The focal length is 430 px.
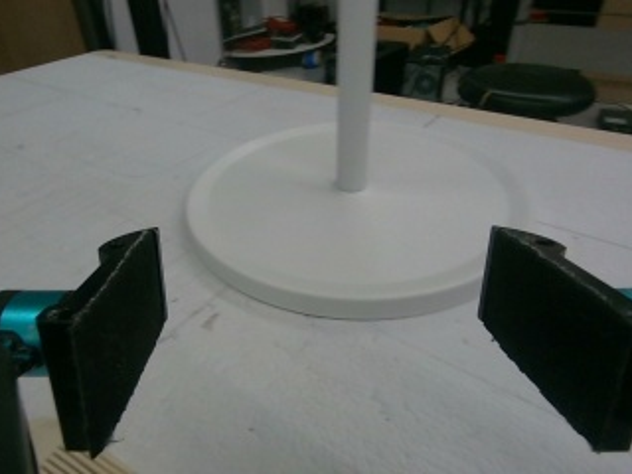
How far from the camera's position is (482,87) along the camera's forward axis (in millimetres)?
1090

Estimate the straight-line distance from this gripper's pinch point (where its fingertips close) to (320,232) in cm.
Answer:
11.8

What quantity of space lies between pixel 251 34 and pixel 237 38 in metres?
0.10

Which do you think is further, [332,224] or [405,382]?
[332,224]

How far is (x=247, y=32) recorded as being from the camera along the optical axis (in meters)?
2.90

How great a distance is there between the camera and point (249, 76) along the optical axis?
0.52 metres

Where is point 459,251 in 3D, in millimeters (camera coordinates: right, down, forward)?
(69, 7, 216)

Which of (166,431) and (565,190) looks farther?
(565,190)

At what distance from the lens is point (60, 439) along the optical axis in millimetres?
144

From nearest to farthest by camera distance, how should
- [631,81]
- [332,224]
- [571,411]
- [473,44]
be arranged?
1. [571,411]
2. [332,224]
3. [631,81]
4. [473,44]

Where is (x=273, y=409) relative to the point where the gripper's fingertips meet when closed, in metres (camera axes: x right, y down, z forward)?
(-0.015, 0.058, 0.046)

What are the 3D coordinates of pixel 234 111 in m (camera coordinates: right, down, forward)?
(-0.082, -0.125, 0.422)

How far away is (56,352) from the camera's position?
0.06 meters

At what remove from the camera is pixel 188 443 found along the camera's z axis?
0.483ft

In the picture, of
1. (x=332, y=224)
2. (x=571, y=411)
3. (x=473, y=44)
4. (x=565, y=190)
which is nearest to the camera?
(x=571, y=411)

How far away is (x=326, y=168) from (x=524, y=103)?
0.92 meters

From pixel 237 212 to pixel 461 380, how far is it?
0.479 feet

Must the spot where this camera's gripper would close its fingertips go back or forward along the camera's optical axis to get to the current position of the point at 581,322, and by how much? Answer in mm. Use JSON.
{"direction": "back", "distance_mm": 38}

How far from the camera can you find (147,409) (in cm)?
15.8

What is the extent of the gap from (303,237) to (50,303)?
159 mm

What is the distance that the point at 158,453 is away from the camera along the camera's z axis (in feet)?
0.47

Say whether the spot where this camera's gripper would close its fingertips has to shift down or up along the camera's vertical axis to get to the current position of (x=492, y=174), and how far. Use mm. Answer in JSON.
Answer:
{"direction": "up", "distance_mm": 46}

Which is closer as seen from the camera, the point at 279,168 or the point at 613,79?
the point at 279,168

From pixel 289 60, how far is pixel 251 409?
10.126 feet

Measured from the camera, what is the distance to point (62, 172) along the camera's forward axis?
322 millimetres

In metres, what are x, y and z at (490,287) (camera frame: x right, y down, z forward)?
(0.039, 0.011, 0.099)

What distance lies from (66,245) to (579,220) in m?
0.30
